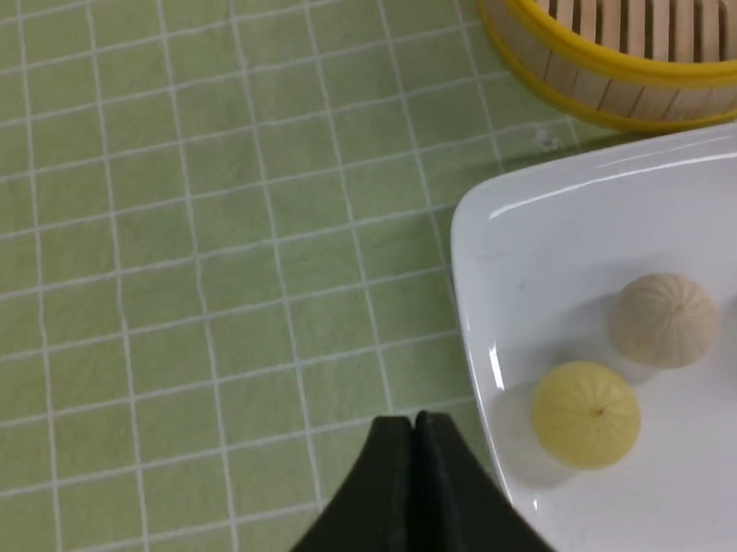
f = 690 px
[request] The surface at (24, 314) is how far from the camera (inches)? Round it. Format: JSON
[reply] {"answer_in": 17}
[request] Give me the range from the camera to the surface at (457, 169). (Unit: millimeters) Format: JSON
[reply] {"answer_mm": 436}
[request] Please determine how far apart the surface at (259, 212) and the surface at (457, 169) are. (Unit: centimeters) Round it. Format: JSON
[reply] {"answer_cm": 13}
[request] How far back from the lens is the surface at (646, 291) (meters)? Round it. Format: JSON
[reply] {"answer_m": 0.37}
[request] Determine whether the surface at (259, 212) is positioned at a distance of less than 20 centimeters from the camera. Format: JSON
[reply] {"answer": false}
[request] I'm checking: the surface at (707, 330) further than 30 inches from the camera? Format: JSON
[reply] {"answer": false}
